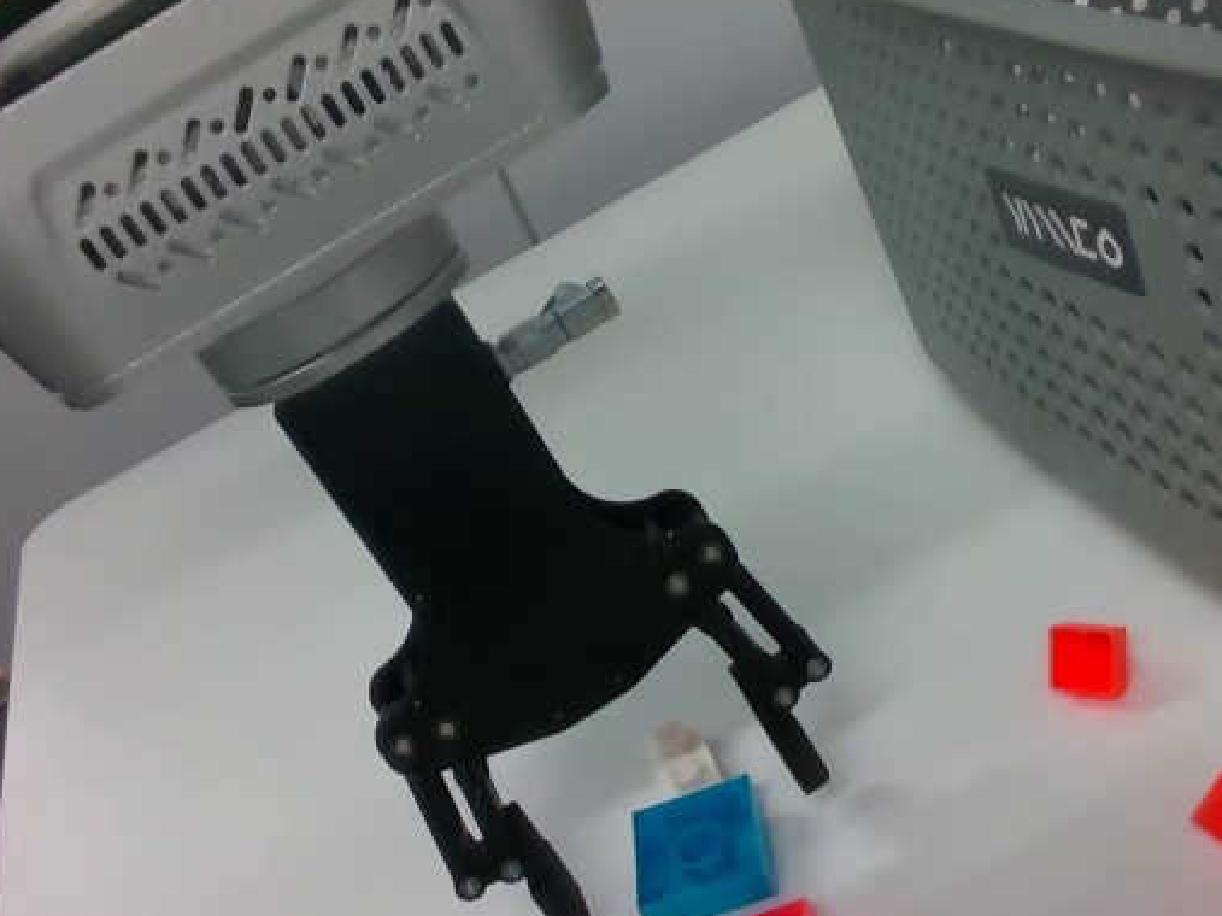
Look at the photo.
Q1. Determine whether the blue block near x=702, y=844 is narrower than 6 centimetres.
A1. Yes

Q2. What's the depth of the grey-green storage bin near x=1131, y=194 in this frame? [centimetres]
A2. Roughly 29.1 centimetres

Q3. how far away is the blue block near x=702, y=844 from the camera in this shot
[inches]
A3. Roughly 13.9 inches

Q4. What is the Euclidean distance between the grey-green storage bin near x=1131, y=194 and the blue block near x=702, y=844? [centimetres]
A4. Roughly 17.7 centimetres

